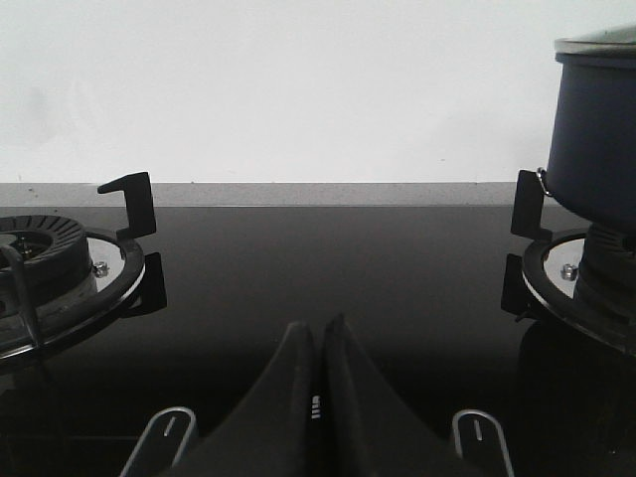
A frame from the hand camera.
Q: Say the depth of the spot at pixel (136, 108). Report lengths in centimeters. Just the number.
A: 53.8
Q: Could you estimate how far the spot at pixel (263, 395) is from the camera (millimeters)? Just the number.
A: 81
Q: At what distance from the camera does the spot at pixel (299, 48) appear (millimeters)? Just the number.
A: 511
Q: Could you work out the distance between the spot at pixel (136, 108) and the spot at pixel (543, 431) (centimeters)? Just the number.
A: 48.8
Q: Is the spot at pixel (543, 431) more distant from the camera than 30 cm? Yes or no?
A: no
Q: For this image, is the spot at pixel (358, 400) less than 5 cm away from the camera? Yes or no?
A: no
